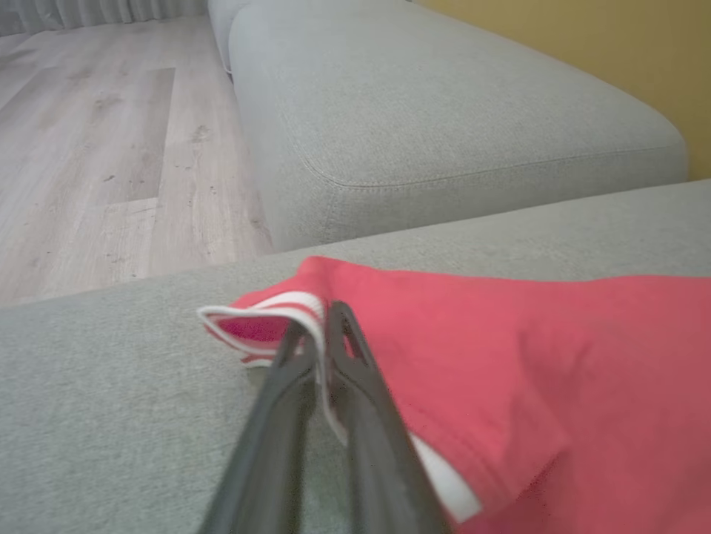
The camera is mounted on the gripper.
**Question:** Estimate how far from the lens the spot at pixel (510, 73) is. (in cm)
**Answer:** Somewhere near 57.7cm.

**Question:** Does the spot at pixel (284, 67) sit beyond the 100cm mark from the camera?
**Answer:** No.

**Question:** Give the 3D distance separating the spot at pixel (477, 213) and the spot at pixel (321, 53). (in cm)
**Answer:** Somewhere around 42.4cm.

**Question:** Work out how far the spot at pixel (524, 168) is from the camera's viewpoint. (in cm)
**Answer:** The camera is 42.9cm from the spot at pixel (524, 168).

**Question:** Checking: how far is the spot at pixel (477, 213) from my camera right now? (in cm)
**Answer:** Looks like 42.5cm.

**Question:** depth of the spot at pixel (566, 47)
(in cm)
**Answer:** Maybe 73.1cm.

